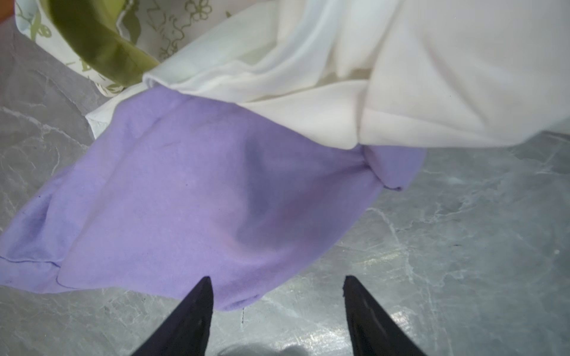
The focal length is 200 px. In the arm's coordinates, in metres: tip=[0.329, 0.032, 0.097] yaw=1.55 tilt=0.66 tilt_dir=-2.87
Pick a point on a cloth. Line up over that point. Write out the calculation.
Cloth: at (215, 200)
Spot straight below the gripper: (292, 259)
Gap right in the picture ≈ -0.049 m
Gap up in the picture ≈ 0.040 m
Picture right, in the arm's axes = (cos(yaw), sin(yaw)) = (cos(1.55), sin(1.55)) = (0.021, 1.000)
Picture up, in the arm's axes = (-sin(yaw), cos(yaw)) = (-1.000, 0.021)
Move = gap right * picture right + gap up * picture up = -0.049 * (0.021, 1.000) + 0.040 * (-1.000, 0.021) = (-0.041, -0.048) m
Target = tip + move = (0.329, 0.032) + (-0.041, -0.048) = (0.288, -0.016) m
Distance to move = sqrt((-0.041)^2 + (-0.048)^2) = 0.063 m
Lined up already (within 0.02 m)? 0.063 >= 0.02, so no
